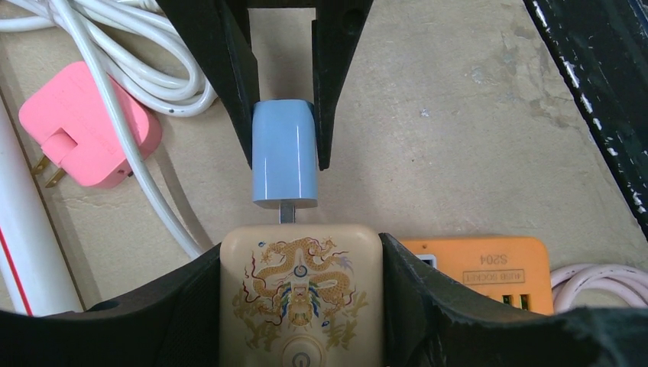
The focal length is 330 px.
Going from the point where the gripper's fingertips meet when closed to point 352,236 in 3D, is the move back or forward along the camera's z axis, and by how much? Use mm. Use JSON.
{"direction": "back", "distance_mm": 38}

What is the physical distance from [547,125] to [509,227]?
7.2 centimetres

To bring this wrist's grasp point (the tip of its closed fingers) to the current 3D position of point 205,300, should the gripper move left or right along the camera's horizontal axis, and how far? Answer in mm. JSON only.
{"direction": "left", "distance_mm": 29}

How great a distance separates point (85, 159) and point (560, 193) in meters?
0.287

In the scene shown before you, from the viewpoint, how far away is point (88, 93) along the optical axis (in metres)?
0.186

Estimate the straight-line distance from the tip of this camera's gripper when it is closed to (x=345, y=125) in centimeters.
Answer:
8.8

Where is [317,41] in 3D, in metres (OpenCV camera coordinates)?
(-0.004, -0.050, 0.114)

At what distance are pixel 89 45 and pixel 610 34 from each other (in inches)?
12.88

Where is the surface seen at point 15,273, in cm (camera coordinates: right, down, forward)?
(-16.1, 4.5, 16.7)

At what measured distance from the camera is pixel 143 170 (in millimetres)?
186

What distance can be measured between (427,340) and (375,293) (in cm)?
2.9

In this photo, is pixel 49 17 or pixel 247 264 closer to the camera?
pixel 247 264

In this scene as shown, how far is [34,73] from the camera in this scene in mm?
203

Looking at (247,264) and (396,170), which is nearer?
(247,264)

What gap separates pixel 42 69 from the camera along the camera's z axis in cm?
20.4

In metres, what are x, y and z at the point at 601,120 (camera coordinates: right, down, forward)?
(0.177, -0.043, 0.211)

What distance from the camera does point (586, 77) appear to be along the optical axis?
0.213 m

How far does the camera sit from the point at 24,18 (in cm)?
20.2

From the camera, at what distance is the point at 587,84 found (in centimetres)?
21.3

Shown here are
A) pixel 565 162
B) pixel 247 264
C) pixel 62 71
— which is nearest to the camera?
pixel 247 264

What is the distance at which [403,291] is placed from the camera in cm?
10.0

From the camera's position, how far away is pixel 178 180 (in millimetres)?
200

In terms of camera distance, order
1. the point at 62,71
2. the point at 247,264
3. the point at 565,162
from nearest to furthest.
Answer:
1. the point at 247,264
2. the point at 62,71
3. the point at 565,162

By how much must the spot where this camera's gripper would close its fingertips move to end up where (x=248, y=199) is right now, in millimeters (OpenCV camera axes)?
(-41, -16, 52)

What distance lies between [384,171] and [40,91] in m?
0.205

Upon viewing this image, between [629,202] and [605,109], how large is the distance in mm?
62

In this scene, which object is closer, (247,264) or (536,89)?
(247,264)
